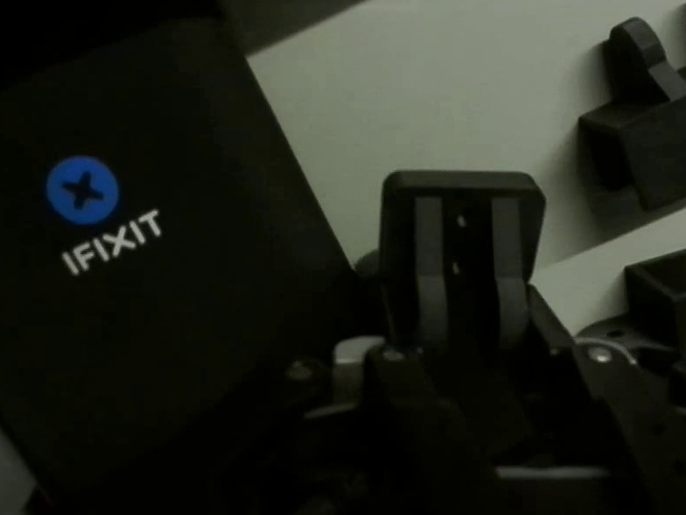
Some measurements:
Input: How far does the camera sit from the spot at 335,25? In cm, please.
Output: 21.9 centimetres.
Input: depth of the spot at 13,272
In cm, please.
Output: Looks like 20.6 centimetres.
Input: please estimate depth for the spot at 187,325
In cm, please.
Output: Its depth is about 22.2 centimetres.
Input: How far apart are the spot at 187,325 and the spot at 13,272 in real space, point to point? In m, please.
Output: I get 0.058 metres.
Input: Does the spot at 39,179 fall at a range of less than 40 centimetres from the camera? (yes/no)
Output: Yes
